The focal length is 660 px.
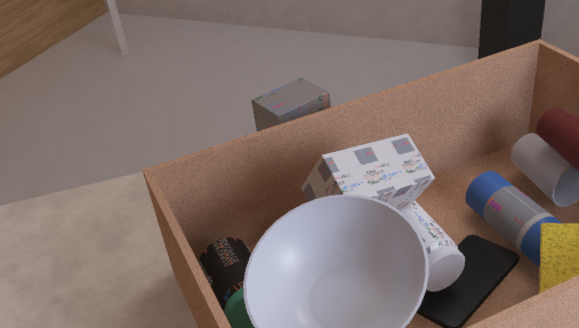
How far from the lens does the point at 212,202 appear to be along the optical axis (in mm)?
852

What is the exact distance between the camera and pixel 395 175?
73.6 cm

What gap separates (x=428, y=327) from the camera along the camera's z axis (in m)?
0.76

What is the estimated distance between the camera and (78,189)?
3.542 feet

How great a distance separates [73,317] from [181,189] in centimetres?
21.8

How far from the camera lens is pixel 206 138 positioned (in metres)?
2.78

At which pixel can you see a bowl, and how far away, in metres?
(336, 278), 0.690 metres

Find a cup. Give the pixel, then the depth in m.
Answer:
(548,170), 0.882 m

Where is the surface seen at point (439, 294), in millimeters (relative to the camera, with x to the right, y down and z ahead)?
(182, 158, 788)

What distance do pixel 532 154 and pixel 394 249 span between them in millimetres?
351

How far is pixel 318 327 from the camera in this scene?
660 millimetres

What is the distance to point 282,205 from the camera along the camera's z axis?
0.90 metres

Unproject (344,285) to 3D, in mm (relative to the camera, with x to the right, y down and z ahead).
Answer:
(57, 126, 682)

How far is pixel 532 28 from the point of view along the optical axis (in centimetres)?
260.3
